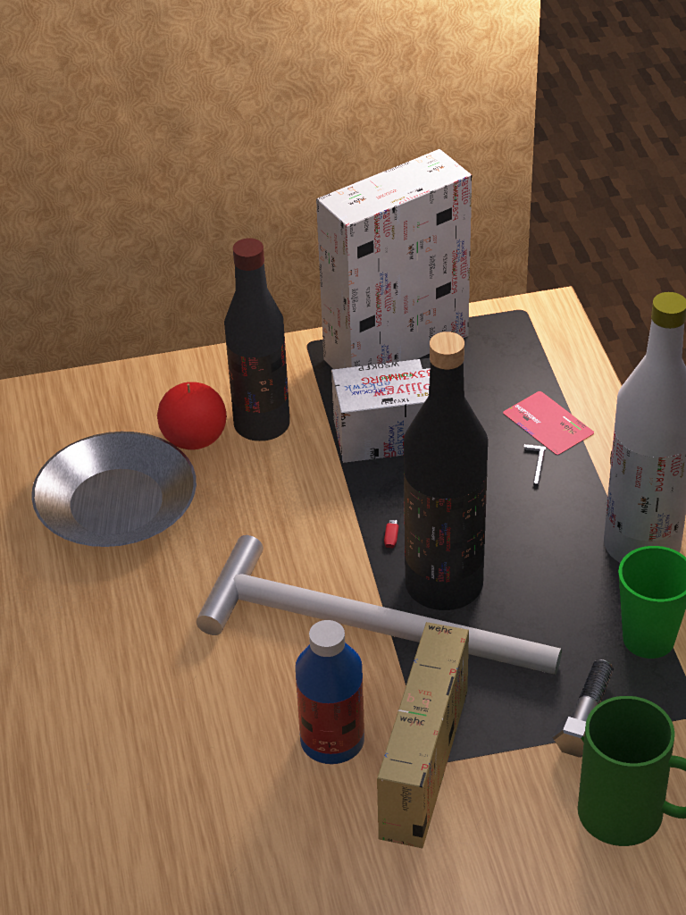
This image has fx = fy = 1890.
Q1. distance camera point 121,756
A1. 1.69 m

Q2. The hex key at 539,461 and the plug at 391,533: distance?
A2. 0.18 m

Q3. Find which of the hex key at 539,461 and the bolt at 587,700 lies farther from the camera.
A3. the hex key

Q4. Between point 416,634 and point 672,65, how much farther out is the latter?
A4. 2.16 m

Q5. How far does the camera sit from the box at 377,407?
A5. 1.91 m

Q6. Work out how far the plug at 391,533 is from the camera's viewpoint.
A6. 1.87 m

